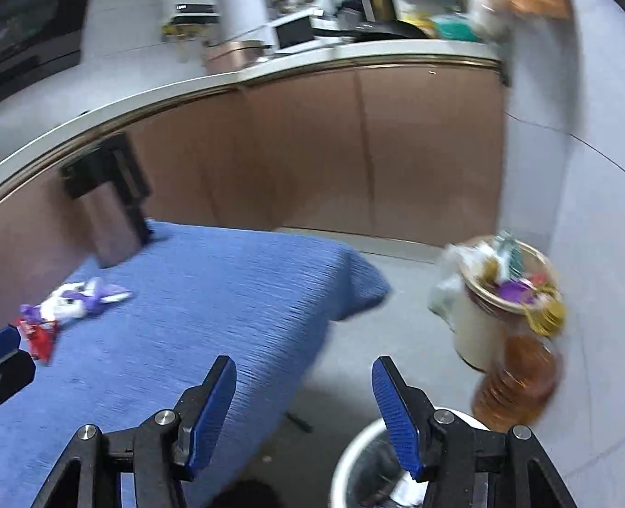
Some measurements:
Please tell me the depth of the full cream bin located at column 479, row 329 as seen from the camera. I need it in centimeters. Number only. 56.5
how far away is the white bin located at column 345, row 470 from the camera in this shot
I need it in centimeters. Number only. 29.2
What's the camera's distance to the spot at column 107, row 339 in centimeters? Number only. 29.1
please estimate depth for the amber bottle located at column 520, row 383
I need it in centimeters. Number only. 38.2
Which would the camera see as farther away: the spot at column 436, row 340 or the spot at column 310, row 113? spot at column 310, row 113
